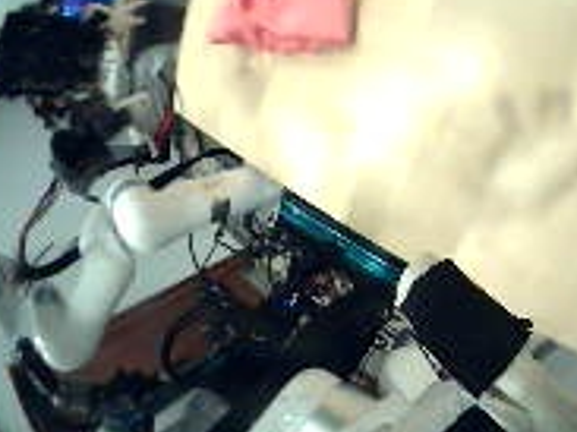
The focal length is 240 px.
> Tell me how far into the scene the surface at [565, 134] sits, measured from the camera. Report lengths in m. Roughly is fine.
Approximately 0.13 metres.
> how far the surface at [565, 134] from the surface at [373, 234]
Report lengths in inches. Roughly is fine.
12 inches
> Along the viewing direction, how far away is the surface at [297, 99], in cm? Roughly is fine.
38 centimetres, roughly.
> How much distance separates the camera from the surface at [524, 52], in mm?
133 millimetres.
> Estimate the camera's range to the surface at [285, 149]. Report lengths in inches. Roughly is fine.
Close to 17 inches.
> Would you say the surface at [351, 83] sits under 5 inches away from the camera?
No.
